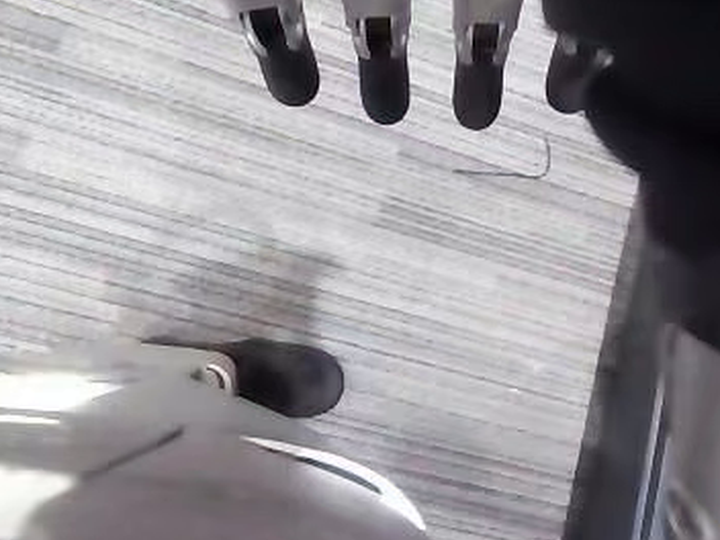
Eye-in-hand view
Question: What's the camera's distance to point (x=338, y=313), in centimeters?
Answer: 57.1

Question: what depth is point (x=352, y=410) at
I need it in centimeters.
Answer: 56.4

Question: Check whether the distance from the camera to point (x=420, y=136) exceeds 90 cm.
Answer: Nope.

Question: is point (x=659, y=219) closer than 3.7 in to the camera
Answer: Yep.

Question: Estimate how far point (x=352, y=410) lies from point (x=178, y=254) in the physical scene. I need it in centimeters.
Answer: 20.5

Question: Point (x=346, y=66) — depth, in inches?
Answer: 23.4

